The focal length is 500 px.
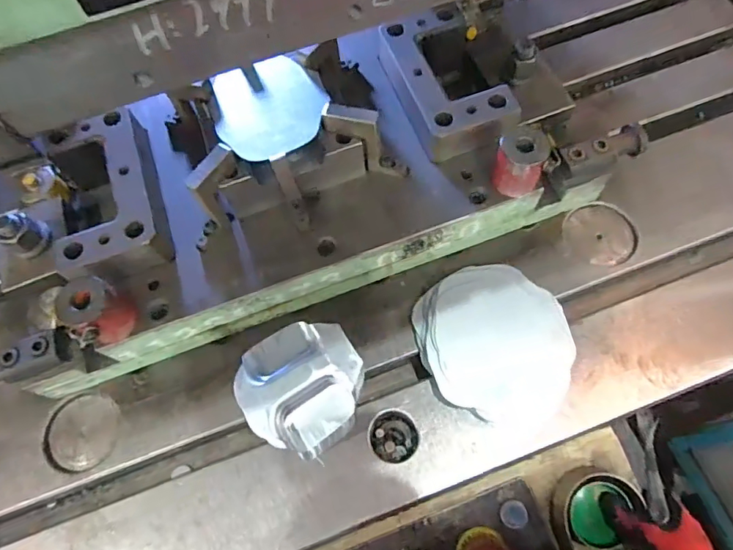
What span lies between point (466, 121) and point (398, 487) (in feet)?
1.281

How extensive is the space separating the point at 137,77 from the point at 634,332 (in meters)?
0.541

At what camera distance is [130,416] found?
566mm

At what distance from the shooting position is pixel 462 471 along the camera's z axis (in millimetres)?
521

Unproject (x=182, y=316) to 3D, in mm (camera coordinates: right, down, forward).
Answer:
(-188, 42, 513)

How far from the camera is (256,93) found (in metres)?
0.525

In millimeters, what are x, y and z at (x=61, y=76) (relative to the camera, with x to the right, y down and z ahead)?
(-166, -108, 275)

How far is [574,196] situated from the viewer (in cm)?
58.1

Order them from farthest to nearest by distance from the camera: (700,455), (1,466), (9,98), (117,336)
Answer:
1. (700,455)
2. (1,466)
3. (117,336)
4. (9,98)

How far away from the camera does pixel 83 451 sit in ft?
1.837

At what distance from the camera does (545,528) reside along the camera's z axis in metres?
0.565

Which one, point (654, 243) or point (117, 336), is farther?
point (654, 243)

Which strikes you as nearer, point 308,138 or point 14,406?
point 308,138

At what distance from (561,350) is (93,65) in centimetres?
47.9

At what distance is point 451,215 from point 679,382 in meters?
0.300

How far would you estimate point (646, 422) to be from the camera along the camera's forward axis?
0.630 m

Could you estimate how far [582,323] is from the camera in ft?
1.859

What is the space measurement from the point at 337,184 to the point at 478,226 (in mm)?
166

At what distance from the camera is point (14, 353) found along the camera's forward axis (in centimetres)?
50.0

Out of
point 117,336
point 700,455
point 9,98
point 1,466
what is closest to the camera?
point 9,98

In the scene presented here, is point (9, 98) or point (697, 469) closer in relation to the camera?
point (9, 98)

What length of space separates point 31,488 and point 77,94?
0.460 metres

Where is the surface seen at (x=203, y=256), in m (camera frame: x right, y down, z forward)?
(-0.174, -0.020, 0.538)
